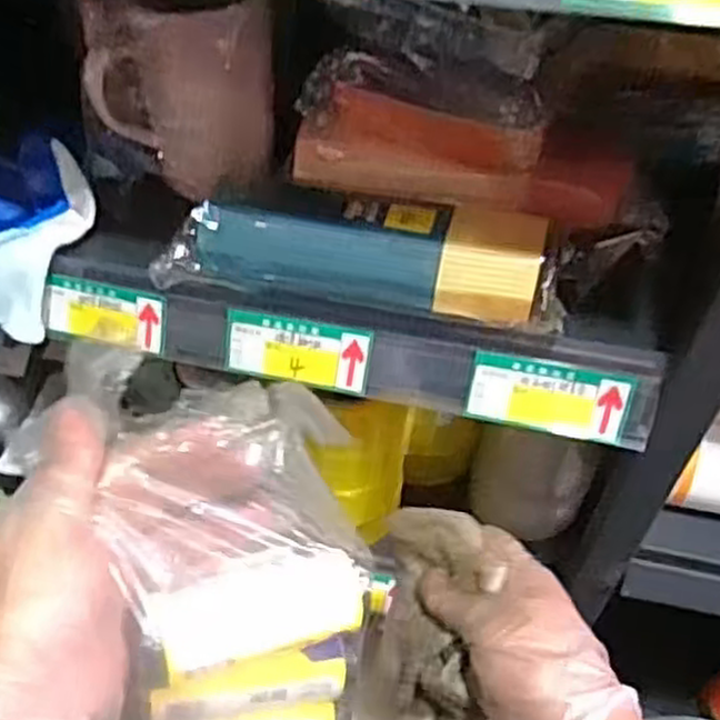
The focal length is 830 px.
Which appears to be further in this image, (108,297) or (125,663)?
(108,297)

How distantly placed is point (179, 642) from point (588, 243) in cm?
33.6

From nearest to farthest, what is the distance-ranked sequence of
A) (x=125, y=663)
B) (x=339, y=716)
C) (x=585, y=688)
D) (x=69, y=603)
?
(x=69, y=603) → (x=125, y=663) → (x=585, y=688) → (x=339, y=716)

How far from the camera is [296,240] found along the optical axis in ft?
1.647

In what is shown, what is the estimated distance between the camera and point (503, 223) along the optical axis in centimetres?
50.5

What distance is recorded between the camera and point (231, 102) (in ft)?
1.816

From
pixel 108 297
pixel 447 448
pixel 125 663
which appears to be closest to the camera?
pixel 125 663

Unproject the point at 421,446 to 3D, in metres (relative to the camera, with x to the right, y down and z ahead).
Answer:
(0.053, 0.081, 0.731)

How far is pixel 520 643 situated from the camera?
0.397 metres

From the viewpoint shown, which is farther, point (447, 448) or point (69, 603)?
point (447, 448)

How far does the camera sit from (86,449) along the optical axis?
0.327 m

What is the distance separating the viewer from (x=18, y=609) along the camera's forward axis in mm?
283

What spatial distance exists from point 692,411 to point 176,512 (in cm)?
28.6

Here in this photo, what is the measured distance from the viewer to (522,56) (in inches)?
18.16

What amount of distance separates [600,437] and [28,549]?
326 millimetres

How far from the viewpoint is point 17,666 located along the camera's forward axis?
0.276 m

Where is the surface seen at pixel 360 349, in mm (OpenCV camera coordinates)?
(-1, -1, 508)

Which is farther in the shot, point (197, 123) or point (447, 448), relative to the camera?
point (447, 448)

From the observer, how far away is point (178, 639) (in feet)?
1.159

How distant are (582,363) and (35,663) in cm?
35.1

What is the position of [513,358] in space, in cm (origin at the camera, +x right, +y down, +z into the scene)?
(8.7, 0.5, 49.8)

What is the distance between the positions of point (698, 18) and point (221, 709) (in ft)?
1.134

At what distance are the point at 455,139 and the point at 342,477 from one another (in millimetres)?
251
